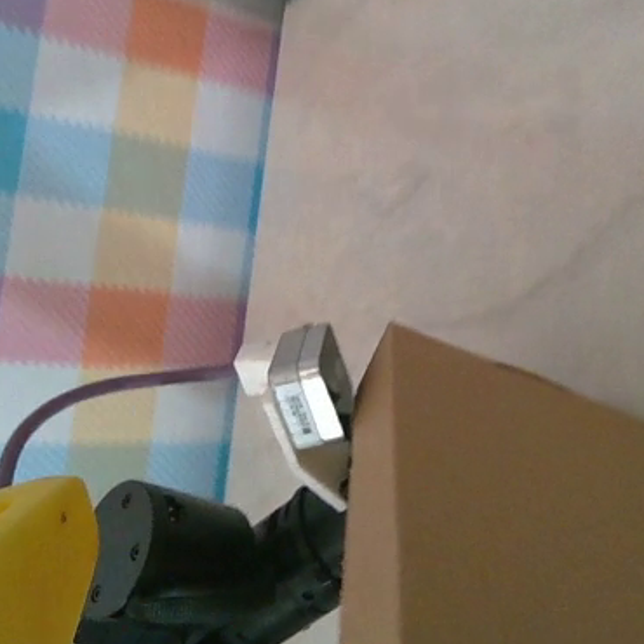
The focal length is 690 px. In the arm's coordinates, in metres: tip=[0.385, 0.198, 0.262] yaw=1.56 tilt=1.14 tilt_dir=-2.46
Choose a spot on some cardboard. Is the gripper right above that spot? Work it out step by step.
Cardboard: pixel (516, 505)
Where the gripper would land: right of the picture
Gap right in the picture ≈ -0.082 m
Gap up in the picture ≈ -0.005 m
Picture right, in the arm's axes = (cos(yaw), sin(yaw)) = (cos(1.56), sin(1.56)) = (0.011, 1.000)
Picture up, in the arm's axes = (-sin(yaw), cos(yaw)) = (-1.000, 0.011)
Move = gap right × picture right + gap up × picture up = -0.082 × (0.011, 1.000) + (-0.005) × (-1.000, 0.011) = (0.004, -0.082) m
Goal = tip + move = (0.385, 0.198) + (0.004, -0.082) = (0.389, 0.116) m
Distance to move = √(0.004² + (-0.082)²) = 0.082 m
Lined up (within 0.02 m)? 0.082 ≥ 0.02, so no
